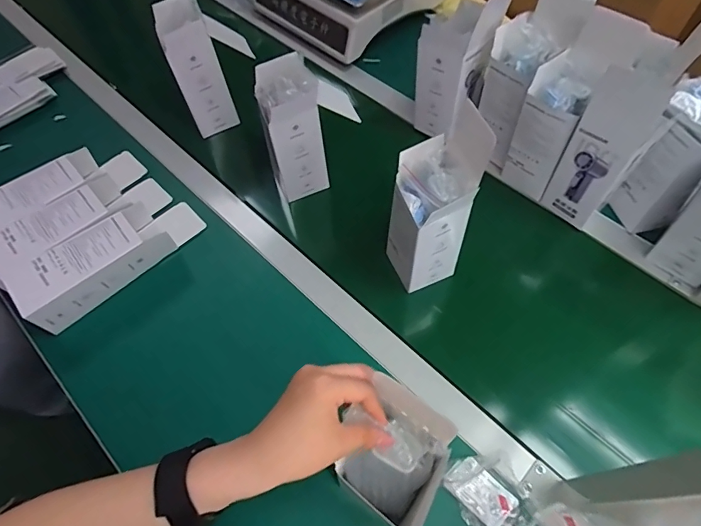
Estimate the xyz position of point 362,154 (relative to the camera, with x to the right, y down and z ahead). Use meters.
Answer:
(0.028, -0.251, 1.037)

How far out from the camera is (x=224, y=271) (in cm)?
64.9

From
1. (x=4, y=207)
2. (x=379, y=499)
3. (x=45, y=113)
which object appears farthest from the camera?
(x=45, y=113)

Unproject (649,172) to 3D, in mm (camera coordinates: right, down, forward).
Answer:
(385, -116, 579)

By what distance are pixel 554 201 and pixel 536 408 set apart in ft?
1.401

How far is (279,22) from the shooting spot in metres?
0.907

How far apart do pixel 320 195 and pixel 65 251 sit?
0.585m

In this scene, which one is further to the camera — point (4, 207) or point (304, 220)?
point (304, 220)

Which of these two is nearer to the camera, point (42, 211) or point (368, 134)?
point (42, 211)

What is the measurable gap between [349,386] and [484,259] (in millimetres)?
547

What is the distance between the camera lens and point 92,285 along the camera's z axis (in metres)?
0.571

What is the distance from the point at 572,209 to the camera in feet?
2.072

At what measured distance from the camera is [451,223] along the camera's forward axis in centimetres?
50.1

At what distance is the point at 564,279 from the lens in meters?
0.780

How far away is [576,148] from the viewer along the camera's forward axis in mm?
560

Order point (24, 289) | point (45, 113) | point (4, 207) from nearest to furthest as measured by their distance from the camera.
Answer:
1. point (24, 289)
2. point (4, 207)
3. point (45, 113)

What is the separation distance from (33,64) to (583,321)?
1102 mm

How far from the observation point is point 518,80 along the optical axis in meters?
0.601

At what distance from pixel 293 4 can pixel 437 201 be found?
22.97 inches

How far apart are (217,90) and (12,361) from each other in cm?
79.4

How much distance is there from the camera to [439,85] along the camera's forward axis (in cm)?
66.0

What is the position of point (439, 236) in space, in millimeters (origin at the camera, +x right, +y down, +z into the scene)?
(102, -31, 512)
